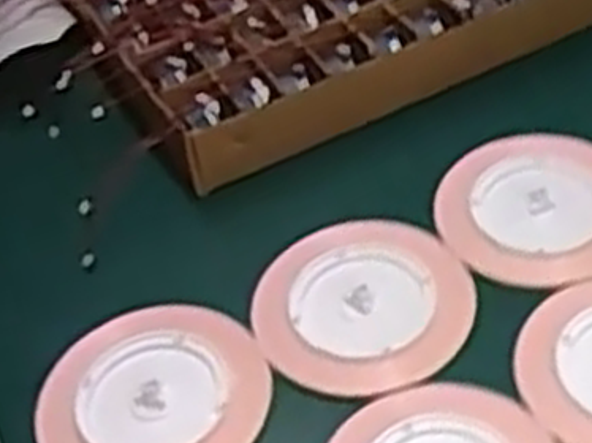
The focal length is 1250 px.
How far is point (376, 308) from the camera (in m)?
0.577
